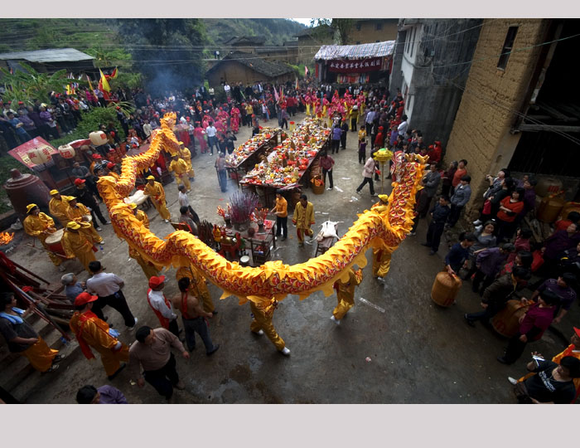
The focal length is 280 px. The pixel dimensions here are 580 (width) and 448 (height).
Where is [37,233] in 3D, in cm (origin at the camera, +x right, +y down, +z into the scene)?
(-633, 24, 690)

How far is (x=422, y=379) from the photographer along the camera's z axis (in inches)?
175

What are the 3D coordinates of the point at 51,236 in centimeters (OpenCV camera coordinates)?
(-617, 31, 713)

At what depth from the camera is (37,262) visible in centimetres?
750

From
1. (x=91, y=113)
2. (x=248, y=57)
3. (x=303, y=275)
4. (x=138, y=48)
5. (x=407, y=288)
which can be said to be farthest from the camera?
(x=248, y=57)

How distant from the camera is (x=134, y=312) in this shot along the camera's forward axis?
5867 millimetres

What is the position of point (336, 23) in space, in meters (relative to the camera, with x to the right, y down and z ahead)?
(5.38, -23.00, 31.62)

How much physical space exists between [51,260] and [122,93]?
50.1ft

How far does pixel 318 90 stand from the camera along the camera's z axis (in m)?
23.2

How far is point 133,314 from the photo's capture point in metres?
5.80

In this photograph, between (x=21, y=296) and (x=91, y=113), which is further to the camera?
(x=91, y=113)

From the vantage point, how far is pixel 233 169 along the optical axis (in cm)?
1062

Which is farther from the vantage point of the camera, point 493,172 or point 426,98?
point 426,98

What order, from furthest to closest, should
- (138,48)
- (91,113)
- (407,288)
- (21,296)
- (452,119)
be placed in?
1. (138,48)
2. (91,113)
3. (452,119)
4. (407,288)
5. (21,296)

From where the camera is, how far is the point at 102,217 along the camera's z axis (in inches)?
350

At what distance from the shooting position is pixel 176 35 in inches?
893

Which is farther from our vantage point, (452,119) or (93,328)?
(452,119)

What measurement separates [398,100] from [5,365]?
18.4 m

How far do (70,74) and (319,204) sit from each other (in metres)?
17.8

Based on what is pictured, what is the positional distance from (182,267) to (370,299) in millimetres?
3891

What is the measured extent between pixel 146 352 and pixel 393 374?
12.5 ft

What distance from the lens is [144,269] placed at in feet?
19.7

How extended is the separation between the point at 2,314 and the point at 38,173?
807 cm
